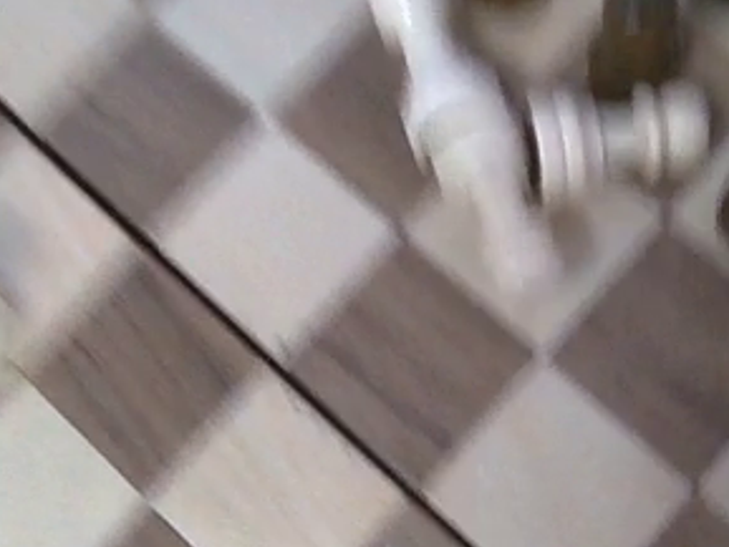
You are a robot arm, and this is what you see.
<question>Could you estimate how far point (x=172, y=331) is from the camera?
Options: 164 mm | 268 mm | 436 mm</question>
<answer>164 mm</answer>
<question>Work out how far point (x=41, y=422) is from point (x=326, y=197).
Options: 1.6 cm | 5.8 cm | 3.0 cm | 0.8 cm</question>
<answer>5.8 cm</answer>
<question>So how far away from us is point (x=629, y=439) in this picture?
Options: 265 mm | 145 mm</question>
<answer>145 mm</answer>
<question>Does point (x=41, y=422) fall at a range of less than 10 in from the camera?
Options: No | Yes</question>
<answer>Yes</answer>
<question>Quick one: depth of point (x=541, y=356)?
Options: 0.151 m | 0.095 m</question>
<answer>0.151 m</answer>
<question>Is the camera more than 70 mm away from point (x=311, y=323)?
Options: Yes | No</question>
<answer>Yes</answer>
